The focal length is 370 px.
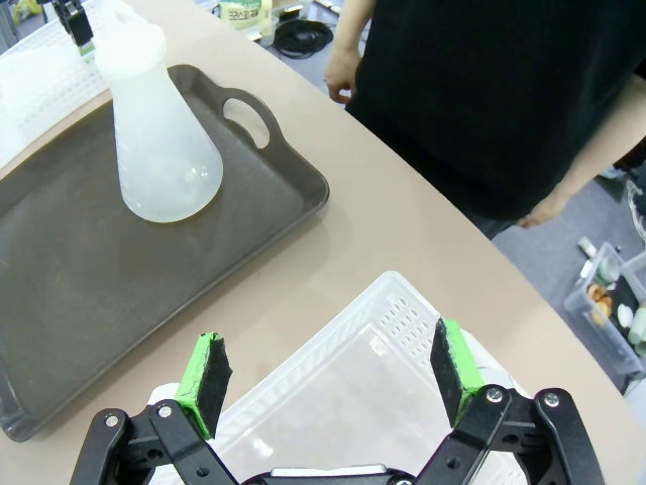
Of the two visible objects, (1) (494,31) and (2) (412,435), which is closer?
(2) (412,435)

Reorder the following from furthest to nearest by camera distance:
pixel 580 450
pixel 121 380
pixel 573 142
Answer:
pixel 573 142 > pixel 121 380 > pixel 580 450

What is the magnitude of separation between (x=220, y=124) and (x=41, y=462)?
400 mm

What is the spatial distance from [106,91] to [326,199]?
1.187ft

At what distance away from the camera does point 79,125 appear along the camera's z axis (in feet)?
1.148

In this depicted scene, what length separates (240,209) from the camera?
34.2cm

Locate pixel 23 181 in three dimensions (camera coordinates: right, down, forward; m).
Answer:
(-0.357, -0.084, 0.324)

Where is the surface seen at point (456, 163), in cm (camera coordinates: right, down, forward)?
(17.3, -11.6, 44.8)

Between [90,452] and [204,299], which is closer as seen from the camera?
[90,452]

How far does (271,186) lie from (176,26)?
0.386m

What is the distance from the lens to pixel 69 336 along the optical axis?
10.70 inches

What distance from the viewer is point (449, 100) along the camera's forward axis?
1.300 ft

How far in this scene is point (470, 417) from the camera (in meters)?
0.078

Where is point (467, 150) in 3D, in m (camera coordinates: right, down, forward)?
(0.181, -0.128, 0.424)

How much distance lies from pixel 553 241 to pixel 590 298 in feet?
1.031

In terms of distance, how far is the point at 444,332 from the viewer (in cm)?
11.9

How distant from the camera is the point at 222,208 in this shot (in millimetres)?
340

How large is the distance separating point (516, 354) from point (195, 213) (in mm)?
335

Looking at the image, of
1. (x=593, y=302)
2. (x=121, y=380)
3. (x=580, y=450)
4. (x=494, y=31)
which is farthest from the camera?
(x=593, y=302)

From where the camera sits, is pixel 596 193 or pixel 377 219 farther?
pixel 596 193

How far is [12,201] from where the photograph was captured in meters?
0.319

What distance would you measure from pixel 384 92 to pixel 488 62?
0.163 m

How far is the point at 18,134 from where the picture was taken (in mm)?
336
